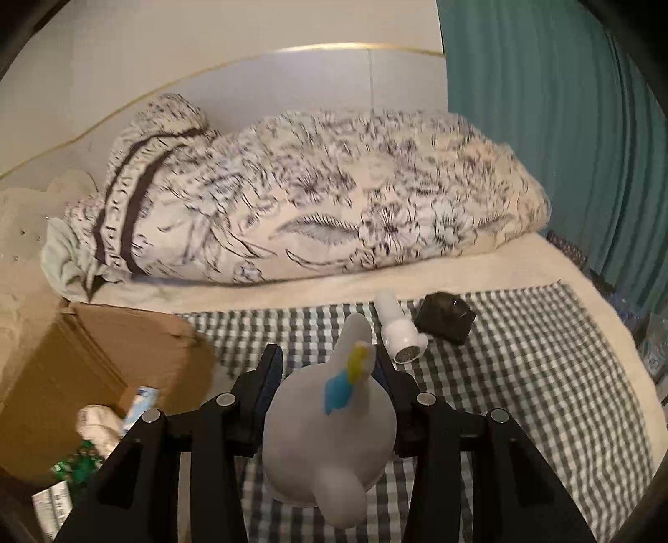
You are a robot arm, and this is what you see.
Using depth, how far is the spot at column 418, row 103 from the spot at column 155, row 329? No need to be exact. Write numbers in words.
One hundred seventeen centimetres
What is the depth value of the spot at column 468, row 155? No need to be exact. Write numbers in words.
Forty-five centimetres
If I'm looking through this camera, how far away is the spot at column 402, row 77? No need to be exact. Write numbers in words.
Seventy-seven centimetres
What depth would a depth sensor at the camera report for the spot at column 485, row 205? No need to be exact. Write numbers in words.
Forty-two centimetres
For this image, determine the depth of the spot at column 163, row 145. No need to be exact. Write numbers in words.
Forty-three centimetres
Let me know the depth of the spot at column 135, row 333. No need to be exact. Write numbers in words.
Eighteen centimetres
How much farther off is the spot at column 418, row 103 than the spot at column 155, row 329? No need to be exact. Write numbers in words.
Sixty-seven centimetres
